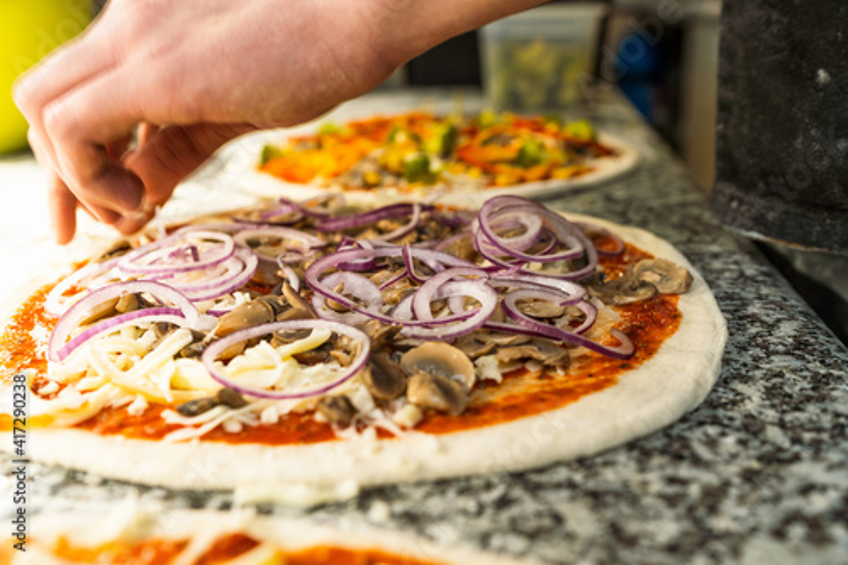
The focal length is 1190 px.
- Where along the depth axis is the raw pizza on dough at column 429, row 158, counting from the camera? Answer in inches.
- Roughly 33.2 inches from the viewpoint.
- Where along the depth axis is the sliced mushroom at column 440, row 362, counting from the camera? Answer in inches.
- Roughly 19.5 inches from the viewpoint.
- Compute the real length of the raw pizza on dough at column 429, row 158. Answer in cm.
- 29.7 centimetres, roughly.
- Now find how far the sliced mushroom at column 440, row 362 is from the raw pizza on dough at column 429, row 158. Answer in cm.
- Around 36.7 centimetres, point to point.
